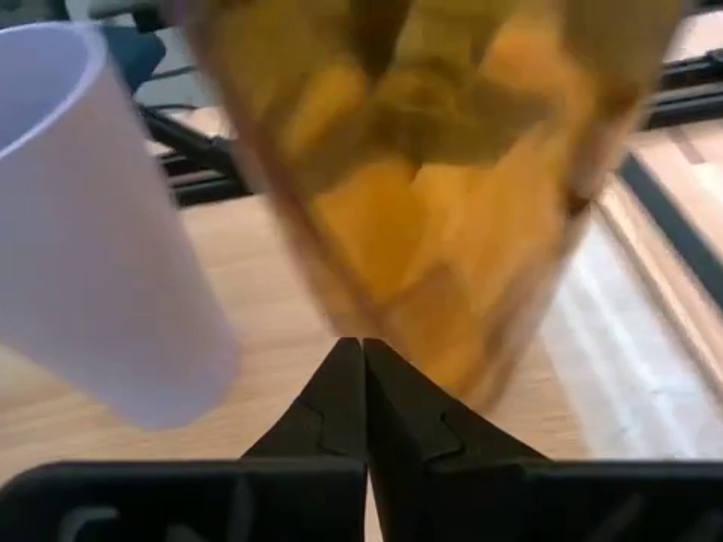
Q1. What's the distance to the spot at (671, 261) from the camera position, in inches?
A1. Depth: 8.4 inches.

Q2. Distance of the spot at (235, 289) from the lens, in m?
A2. Its depth is about 0.230 meters.

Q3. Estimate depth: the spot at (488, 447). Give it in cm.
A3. Somewhere near 6.3 centimeters.

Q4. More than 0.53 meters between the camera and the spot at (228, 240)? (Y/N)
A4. N

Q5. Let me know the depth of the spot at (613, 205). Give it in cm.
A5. About 23.6 centimeters from the camera.

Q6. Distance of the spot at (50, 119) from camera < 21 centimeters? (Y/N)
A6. Y

